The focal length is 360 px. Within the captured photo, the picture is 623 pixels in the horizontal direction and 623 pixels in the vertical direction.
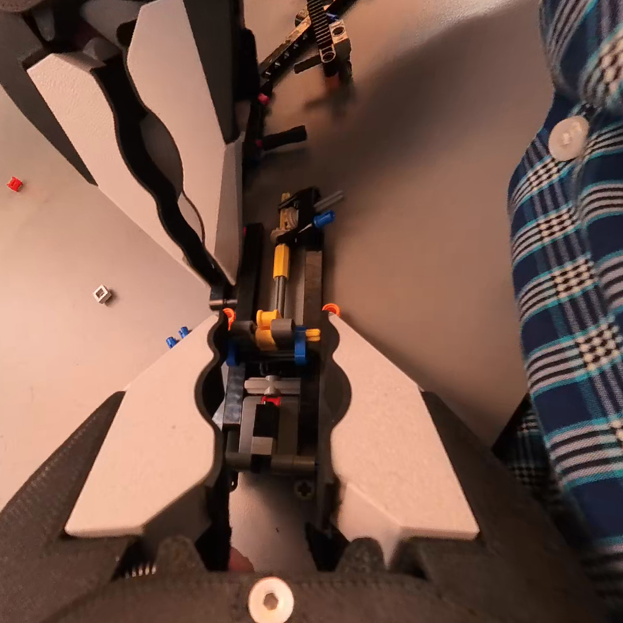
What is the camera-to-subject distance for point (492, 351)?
0.475 feet

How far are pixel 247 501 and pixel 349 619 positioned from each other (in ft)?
0.348

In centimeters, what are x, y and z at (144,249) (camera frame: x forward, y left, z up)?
(20.5, 9.9, 3.6)

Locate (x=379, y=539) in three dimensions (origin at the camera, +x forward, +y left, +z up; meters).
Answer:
(0.061, -0.012, -0.041)

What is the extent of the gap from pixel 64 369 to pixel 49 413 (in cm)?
2.5

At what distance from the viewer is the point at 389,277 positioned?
0.545 feet

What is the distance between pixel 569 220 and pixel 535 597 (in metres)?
0.089

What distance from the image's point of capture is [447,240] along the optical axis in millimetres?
168

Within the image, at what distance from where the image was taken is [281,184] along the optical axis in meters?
0.202

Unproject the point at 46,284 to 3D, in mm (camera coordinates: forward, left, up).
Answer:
(212, 168, 17)

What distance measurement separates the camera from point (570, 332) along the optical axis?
0.091 metres

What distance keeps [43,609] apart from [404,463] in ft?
0.217

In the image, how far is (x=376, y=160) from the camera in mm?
194

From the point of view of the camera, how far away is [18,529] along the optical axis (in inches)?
2.06

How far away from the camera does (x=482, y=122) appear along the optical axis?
0.621 feet

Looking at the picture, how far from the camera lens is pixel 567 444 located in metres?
0.081
